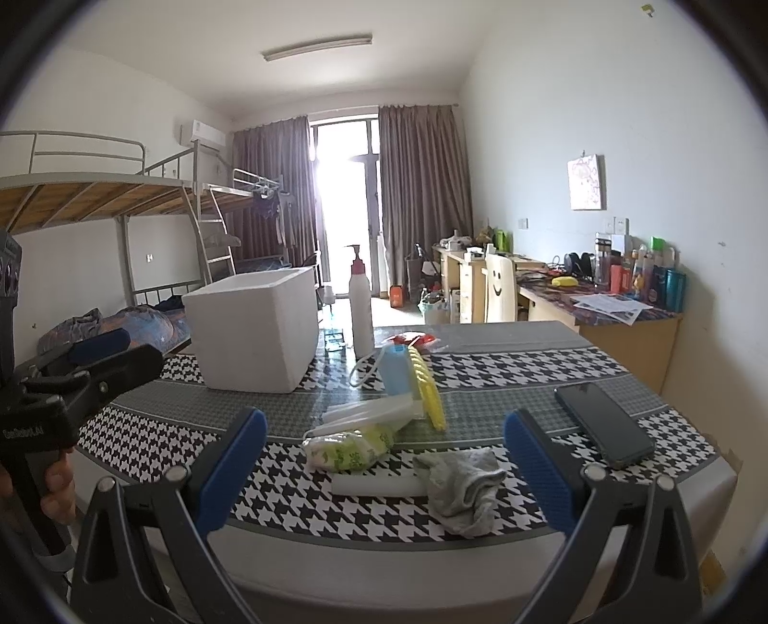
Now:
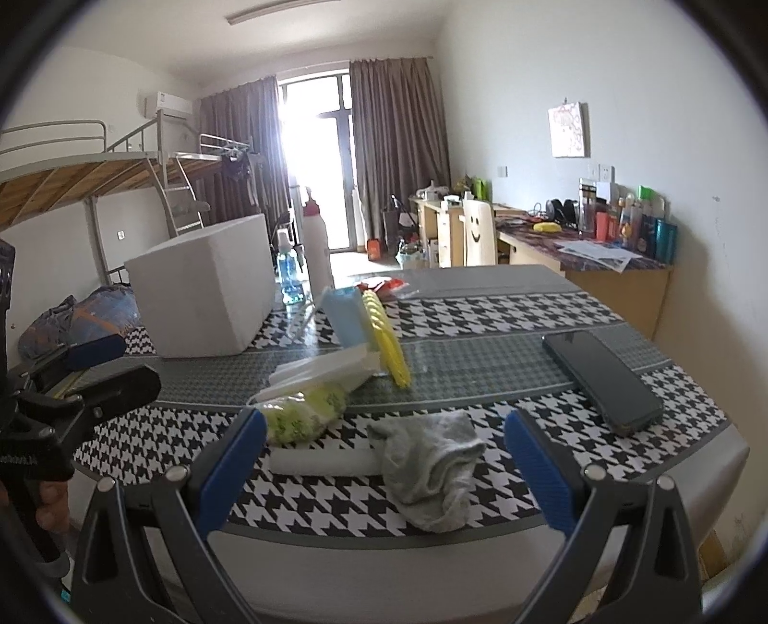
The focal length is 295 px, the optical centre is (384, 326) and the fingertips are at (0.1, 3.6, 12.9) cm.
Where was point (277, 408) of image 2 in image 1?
[336, 442]
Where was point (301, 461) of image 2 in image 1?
[356, 484]
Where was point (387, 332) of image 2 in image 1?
[430, 384]
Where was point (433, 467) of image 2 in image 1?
[467, 488]
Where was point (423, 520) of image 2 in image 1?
[458, 527]
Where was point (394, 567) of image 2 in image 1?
[435, 564]
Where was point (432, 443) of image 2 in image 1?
[466, 470]
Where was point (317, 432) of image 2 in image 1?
[371, 462]
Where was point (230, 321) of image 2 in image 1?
[285, 364]
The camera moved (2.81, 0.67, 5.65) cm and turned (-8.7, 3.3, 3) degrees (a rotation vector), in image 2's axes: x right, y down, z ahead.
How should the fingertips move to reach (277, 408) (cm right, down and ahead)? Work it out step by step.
In image 1: (336, 442)
Lens distortion: too large to triangulate
Depth by eye ≈ 20.2 cm
Right of the camera ≈ -7.9 cm
Down from the camera ≈ 6.1 cm
Offset = (right, down, depth) - fingertips = (-7.9, 6.1, 20.2) - (0.1, 3.6, 12.9) = (-8.0, 2.5, 7.3) cm
Between the fingers? no
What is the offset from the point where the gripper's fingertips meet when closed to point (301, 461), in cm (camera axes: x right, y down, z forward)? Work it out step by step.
In image 1: (356, 484)
Lens distortion: too large to triangulate
Depth by eye ≈ 18.3 cm
Right of the camera ≈ -5.8 cm
Down from the camera ≈ 9.3 cm
Offset = (right, down, depth) - fingertips = (-5.8, 9.3, 18.3) - (0.1, 3.6, 12.9) = (-5.9, 5.7, 5.4) cm
Between the fingers? no
